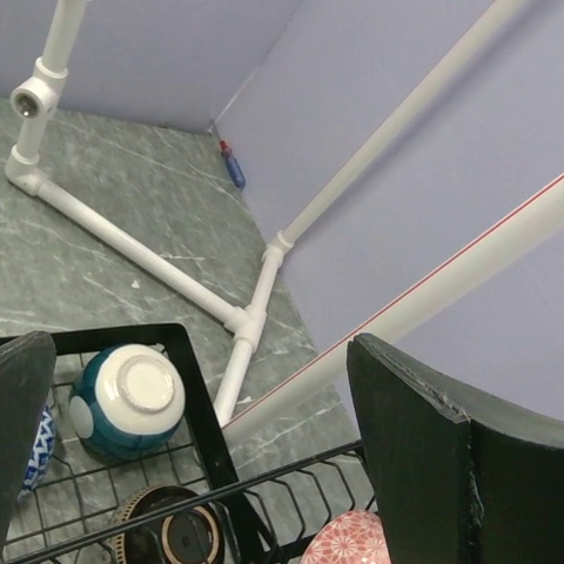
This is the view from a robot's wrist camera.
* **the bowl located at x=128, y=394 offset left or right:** 7.8 cm to the left
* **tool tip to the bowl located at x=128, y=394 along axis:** 13.9 cm
